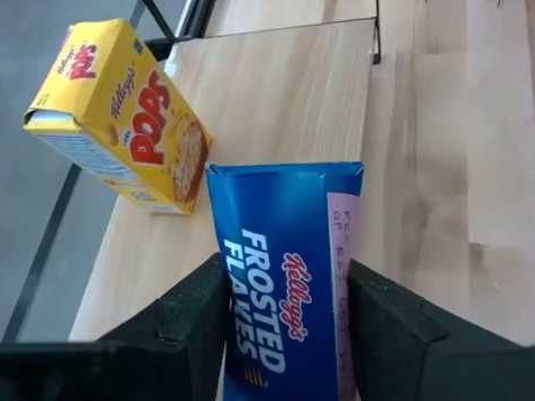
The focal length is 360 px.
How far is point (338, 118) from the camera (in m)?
0.271
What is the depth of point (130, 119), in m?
0.211
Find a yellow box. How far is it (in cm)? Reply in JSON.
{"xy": [111, 113], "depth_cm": 19.6}
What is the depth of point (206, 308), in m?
0.072
